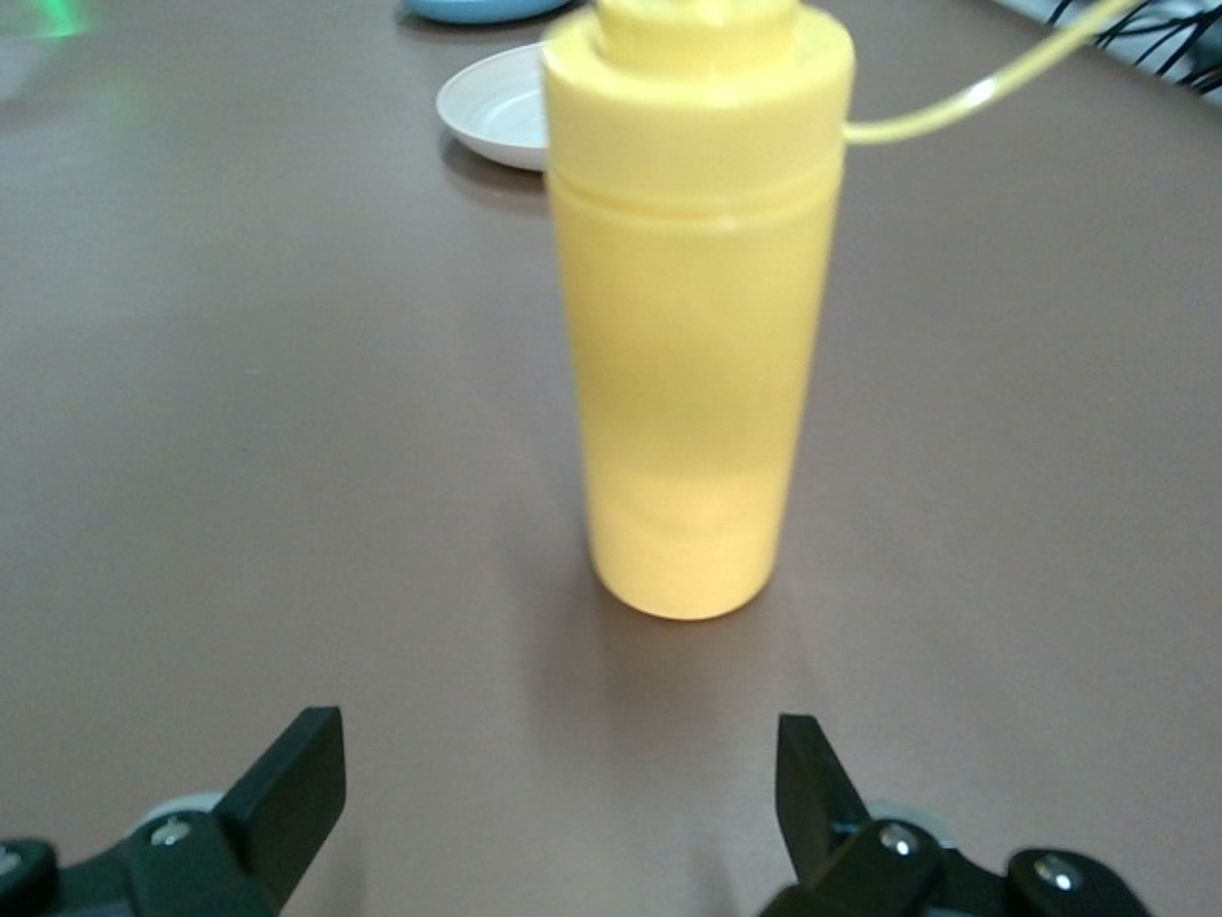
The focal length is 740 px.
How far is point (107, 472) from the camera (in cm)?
30.2
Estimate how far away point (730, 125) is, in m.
0.12
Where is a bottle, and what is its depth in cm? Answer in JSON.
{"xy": [694, 109], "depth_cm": 12.3}
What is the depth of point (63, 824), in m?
0.21
